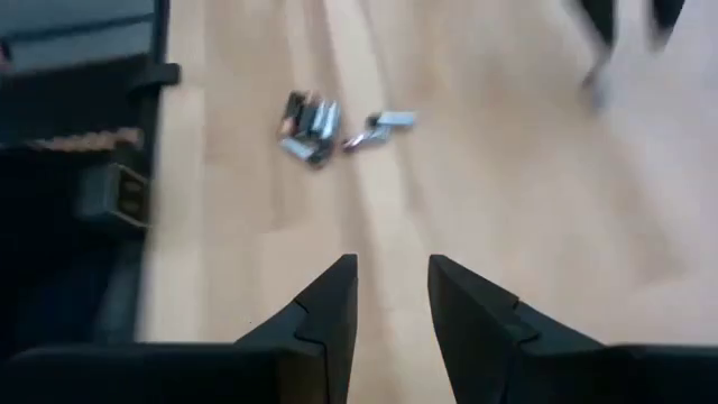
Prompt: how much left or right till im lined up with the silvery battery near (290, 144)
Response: 0.076m to the left

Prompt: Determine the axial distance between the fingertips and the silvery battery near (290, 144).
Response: 0.233m

